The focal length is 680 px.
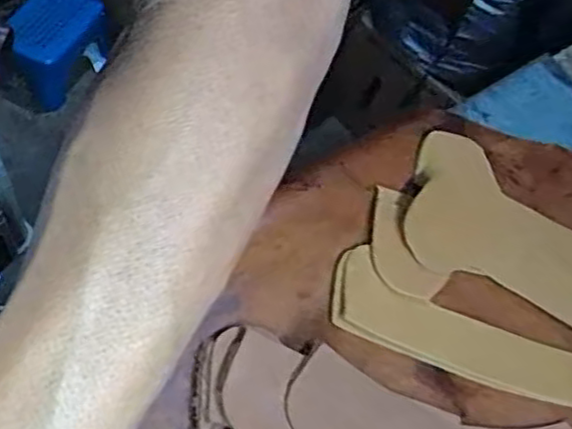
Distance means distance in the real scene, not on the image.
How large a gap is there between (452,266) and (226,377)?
0.559 feet

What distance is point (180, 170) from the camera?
0.631 feet

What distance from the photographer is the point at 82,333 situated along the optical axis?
0.621 ft

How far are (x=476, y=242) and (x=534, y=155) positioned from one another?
0.097 meters

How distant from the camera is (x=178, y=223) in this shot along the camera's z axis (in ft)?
0.633

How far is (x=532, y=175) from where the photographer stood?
525 millimetres

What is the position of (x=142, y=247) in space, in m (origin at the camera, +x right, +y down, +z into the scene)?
(-0.041, 0.010, 0.191)

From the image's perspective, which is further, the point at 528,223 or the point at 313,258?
the point at 528,223

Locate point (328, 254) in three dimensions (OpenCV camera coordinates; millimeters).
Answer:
(23, 24, 447)

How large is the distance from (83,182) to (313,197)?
28.5cm

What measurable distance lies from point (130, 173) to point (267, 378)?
0.720 feet

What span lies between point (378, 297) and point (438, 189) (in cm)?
9.5

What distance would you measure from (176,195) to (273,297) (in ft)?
0.767

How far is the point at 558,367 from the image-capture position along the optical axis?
0.463 m

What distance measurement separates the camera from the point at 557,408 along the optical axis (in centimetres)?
44.8

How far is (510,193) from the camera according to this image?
0.523 metres

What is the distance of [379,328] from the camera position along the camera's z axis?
42.7 centimetres

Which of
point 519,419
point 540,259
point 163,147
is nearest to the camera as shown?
point 163,147

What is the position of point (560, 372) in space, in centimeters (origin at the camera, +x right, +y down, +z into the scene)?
(15.4, 9.1, 46.2)

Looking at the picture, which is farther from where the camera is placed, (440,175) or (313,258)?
(440,175)

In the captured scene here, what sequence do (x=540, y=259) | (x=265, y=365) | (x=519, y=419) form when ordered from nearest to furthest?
(x=265, y=365)
(x=519, y=419)
(x=540, y=259)

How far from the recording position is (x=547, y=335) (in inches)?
18.44

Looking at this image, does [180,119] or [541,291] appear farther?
[541,291]
